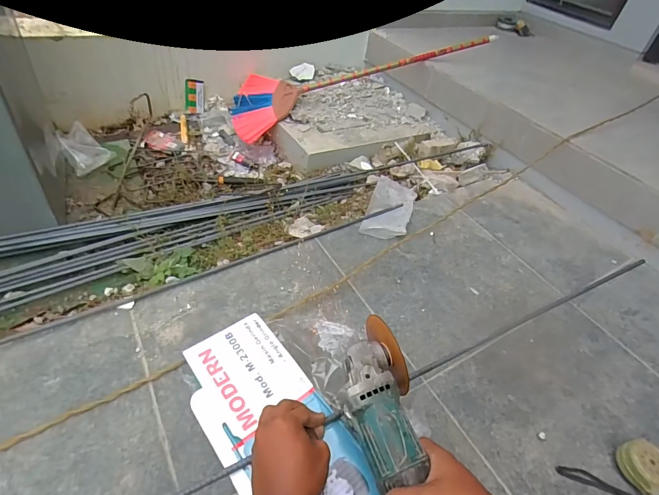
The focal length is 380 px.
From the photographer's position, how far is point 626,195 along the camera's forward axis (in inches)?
34.09

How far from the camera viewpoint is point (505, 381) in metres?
0.648

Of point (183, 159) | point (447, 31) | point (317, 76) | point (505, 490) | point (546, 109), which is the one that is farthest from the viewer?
point (447, 31)

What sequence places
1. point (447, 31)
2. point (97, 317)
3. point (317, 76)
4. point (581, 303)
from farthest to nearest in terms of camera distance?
1. point (447, 31)
2. point (317, 76)
3. point (581, 303)
4. point (97, 317)

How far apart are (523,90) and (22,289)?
1.575 meters

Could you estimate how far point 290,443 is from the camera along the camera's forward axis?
1.249 feet

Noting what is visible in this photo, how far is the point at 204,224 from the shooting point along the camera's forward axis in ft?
2.935

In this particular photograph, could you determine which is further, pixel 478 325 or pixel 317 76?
pixel 317 76

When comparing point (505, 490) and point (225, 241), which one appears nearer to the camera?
point (505, 490)

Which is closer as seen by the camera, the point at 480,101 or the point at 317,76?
the point at 480,101

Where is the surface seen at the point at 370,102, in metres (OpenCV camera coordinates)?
(0.145, -0.513, 1.330)

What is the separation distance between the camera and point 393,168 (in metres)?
1.114

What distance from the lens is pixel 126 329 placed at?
65.5 centimetres

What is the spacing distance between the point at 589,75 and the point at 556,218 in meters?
0.789

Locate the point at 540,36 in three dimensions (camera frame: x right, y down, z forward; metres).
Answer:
(0.925, -0.923, 1.647)

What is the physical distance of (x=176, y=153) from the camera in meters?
1.139

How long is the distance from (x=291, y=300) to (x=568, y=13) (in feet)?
5.874

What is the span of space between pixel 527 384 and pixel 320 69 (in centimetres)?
124.0

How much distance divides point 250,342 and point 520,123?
3.122 ft

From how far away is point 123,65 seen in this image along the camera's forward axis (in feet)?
3.728

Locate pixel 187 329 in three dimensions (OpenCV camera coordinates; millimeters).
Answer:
(-252, 145, 666)

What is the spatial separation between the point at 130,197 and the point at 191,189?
0.158 meters

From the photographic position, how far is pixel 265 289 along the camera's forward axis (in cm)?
74.2
